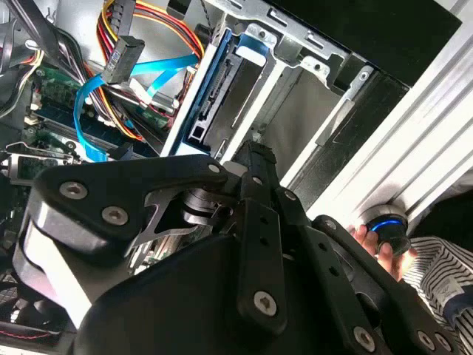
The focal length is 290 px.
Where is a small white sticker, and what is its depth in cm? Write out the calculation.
Location: (448, 288)
Endpoints: (437, 298), (458, 283)
Size in the image = √((458 − 437)² + (298 − 283)²) = 26 px
True size ≈ 6.0 cm
Distance = focal length × true size / size in the image = 290 × 6.0 / 26 = 66.9 cm
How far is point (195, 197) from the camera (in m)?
0.108
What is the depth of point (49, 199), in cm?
6.6
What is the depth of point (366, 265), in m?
0.102
